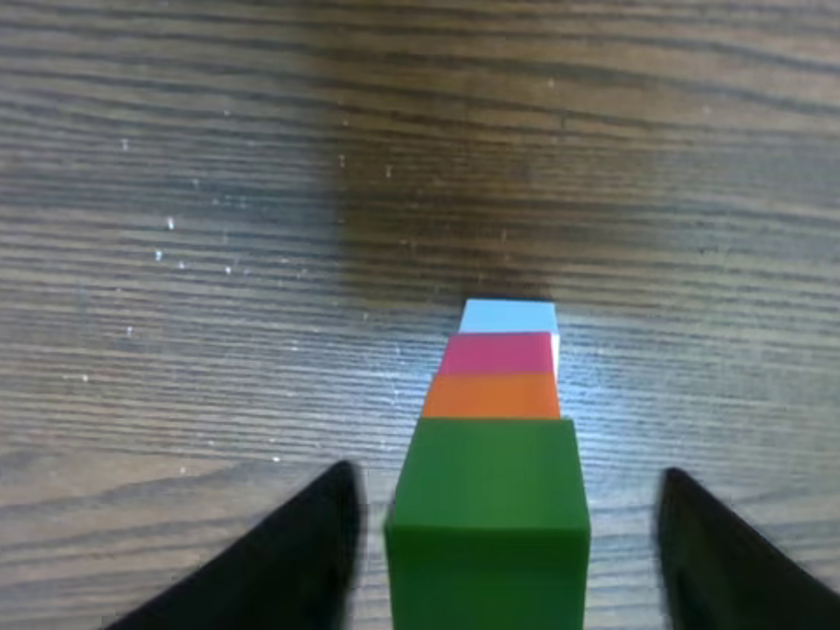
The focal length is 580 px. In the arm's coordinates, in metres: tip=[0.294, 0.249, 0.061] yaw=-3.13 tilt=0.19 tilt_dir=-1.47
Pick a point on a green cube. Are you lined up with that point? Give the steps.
Green cube: at (485, 531)
Spot straight below the gripper: (506, 496)
Offset right in the image ≈ -0.003 m
Offset up in the image ≈ 0.014 m, after correcting for the viewing angle (in raw pixels, the point is below the landing spot)
Image right, in the arm's axes = (cos(yaw), sin(yaw)) = (cos(-3.13), sin(-3.13)) = (-1.000, -0.012)
Image up, in the arm's axes = (-sin(yaw), cos(yaw)) = (0.012, -1.000)
Move = offset right · image right + offset up · image up = -0.003 · (-1.000, -0.012) + 0.014 · (0.012, -1.000) = (0.003, -0.014) m
Target = tip + move = (0.294, 0.249) + (0.003, -0.014) = (0.297, 0.235) m
Length of the move = √(0.003² + (-0.014)²) = 0.014 m
Lined up (within 0.02 m)? 0.014 < 0.02, so yes
